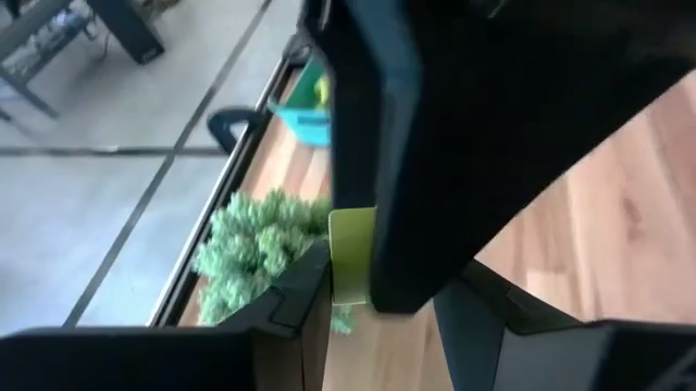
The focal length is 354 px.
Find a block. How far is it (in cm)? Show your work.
Location: (350, 256)
Opposite edges: (352, 209), (352, 304)
Span in pixels = 304 - 209 = 95 px
Real span ≈ 2.7 cm
Distance from the camera = focal length · real span / span in pixels = 354 · 2.7 / 95 = 10.1 cm
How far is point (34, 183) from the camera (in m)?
2.348
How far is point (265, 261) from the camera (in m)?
0.257
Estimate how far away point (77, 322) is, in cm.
156.4
